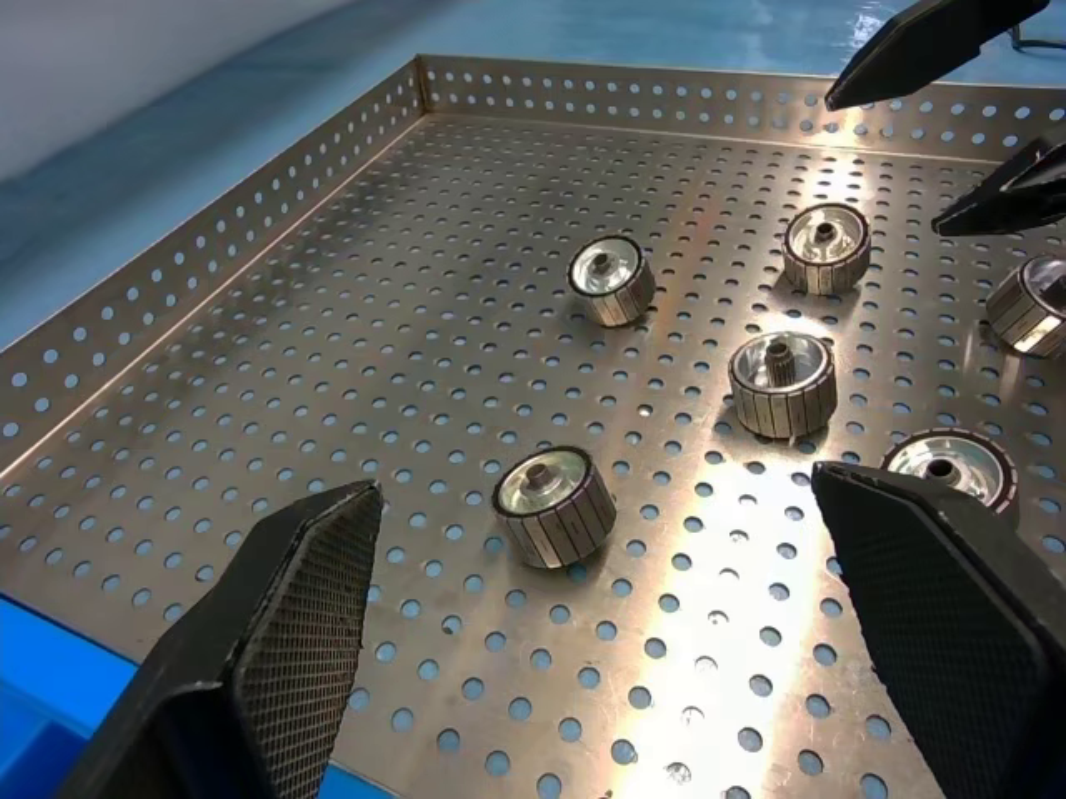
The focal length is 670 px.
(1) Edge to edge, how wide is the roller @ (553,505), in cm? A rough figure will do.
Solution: 4 cm
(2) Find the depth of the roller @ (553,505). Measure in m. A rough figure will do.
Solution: 0.21 m
